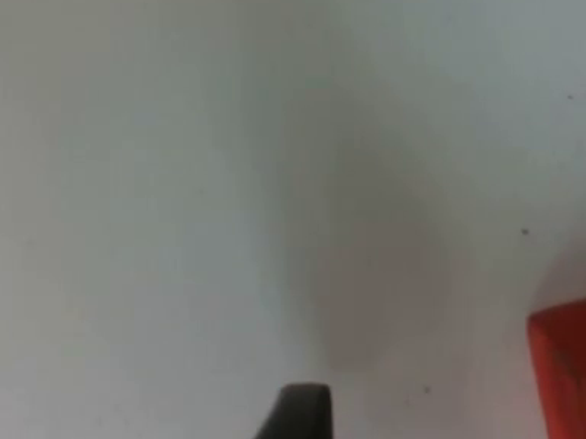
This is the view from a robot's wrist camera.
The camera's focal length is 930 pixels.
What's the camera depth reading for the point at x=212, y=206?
14.1 cm.

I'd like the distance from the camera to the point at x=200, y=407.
14.7 cm.

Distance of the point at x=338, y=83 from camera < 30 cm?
Yes.

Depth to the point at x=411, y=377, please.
14.7 cm.

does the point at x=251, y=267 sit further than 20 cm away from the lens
No.

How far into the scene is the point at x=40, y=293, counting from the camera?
14.3 cm.

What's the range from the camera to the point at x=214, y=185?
14.1 cm.

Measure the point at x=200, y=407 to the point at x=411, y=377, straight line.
3.3 cm.

